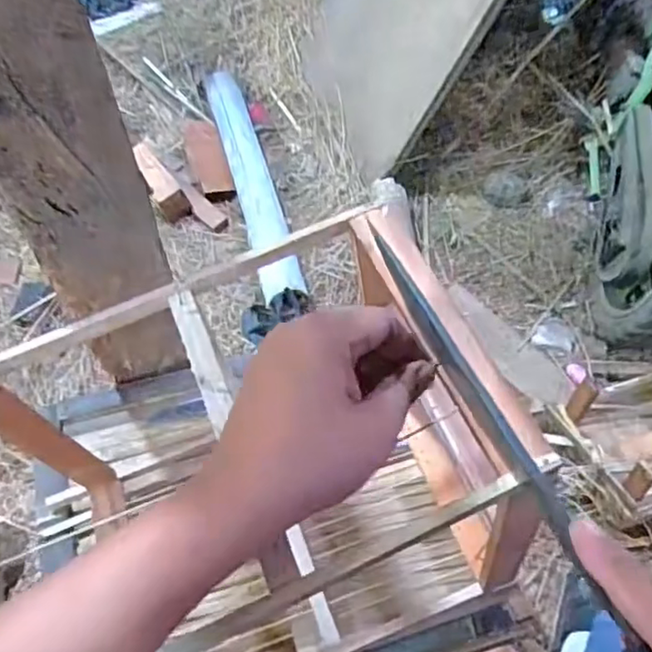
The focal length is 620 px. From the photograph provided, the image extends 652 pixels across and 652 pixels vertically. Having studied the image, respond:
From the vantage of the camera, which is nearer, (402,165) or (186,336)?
(186,336)

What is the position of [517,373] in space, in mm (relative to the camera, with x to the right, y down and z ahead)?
(339, 85, 1099)

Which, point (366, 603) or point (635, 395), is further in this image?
point (635, 395)

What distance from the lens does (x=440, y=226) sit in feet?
4.323

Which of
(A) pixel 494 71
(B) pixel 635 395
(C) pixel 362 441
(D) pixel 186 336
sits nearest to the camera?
(C) pixel 362 441

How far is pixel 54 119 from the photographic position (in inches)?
16.18

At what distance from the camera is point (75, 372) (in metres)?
1.114

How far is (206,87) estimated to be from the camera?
1.566 m

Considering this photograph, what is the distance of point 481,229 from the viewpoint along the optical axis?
1.328m

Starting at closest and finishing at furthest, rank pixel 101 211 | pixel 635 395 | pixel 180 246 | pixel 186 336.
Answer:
pixel 186 336 → pixel 101 211 → pixel 635 395 → pixel 180 246

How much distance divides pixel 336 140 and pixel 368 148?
89mm

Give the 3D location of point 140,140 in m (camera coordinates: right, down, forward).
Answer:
(-0.429, -0.427, 1.434)

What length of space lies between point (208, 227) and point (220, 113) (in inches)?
12.83

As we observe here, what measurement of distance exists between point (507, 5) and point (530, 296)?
2.077ft

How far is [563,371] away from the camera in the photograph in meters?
1.086

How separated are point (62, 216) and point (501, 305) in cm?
90.4

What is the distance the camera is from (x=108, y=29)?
1674 mm

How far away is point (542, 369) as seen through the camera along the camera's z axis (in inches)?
43.08

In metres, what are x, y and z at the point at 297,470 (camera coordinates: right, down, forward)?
(-0.013, 0.066, 0.286)

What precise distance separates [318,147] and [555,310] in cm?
63.3

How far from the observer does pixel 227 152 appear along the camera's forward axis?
4.527 ft

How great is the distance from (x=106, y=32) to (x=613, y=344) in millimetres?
1479

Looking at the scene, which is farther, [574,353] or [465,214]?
[465,214]
